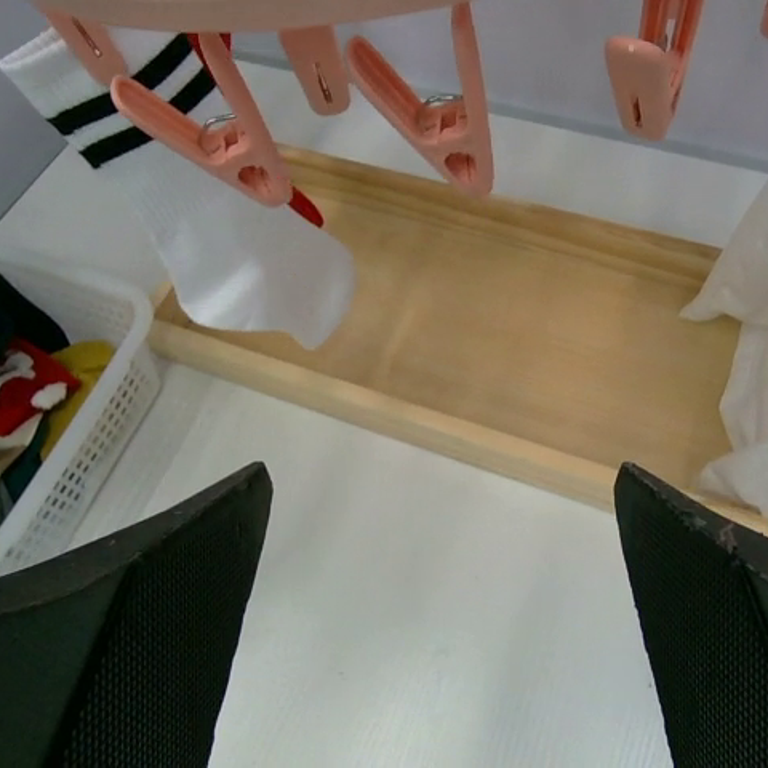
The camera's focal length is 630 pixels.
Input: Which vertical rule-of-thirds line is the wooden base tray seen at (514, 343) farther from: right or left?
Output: left
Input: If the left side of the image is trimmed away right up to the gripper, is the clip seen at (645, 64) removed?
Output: no
